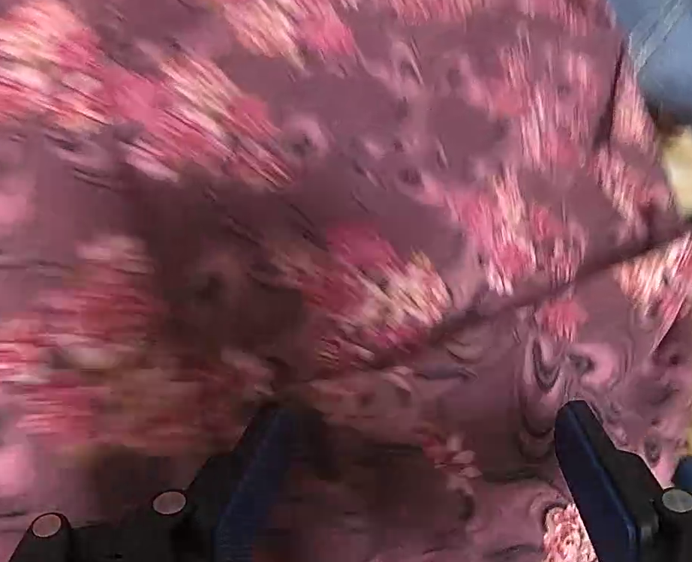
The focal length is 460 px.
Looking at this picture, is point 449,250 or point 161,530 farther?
point 449,250

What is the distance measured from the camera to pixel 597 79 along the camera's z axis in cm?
21.2

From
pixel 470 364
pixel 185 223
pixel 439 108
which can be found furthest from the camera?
pixel 439 108

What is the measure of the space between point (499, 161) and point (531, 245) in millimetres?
38

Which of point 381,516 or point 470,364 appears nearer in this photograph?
point 381,516

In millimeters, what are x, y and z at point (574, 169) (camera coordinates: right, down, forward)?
(107, -54, 197)

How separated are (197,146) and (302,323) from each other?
0.067 metres

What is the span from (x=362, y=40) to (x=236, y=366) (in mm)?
140

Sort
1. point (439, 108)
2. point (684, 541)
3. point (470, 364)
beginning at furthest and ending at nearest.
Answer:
point (439, 108) → point (470, 364) → point (684, 541)

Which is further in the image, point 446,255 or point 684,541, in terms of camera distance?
point 446,255

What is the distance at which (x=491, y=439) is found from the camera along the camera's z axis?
150mm

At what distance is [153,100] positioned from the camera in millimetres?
139

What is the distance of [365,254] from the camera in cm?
15.5

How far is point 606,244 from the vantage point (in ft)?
0.634

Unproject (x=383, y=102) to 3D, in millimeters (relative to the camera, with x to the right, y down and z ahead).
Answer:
(13, -71, 175)

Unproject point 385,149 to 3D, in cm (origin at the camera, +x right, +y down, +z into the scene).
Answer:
(1.4, -4.9, 16.9)

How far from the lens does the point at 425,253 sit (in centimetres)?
16.4

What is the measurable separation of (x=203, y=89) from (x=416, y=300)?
0.352ft

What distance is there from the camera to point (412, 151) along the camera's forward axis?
0.569 feet

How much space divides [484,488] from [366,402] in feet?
0.176

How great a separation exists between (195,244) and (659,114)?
33.8 cm

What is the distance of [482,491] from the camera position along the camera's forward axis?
0.145 metres

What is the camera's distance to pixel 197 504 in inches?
3.09
